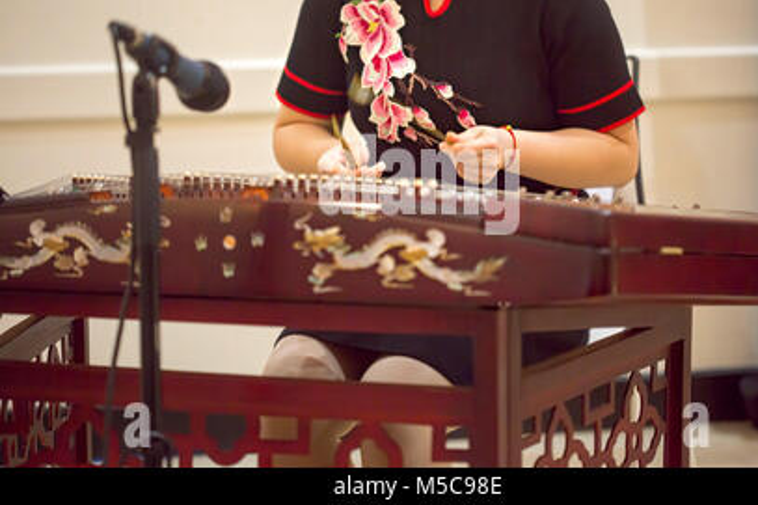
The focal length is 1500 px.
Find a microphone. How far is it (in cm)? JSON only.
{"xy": [175, 68], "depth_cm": 200.9}
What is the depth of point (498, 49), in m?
2.621
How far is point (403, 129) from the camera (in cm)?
268.7
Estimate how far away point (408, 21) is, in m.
2.668
